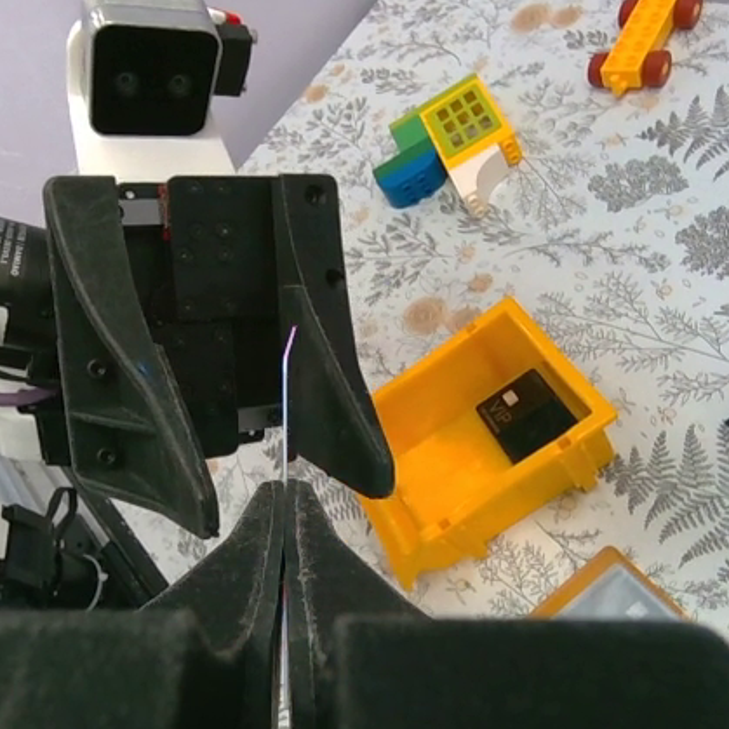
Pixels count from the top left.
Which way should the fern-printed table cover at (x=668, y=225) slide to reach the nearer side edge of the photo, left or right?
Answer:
right
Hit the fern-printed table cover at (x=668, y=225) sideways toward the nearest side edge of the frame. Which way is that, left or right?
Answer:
right
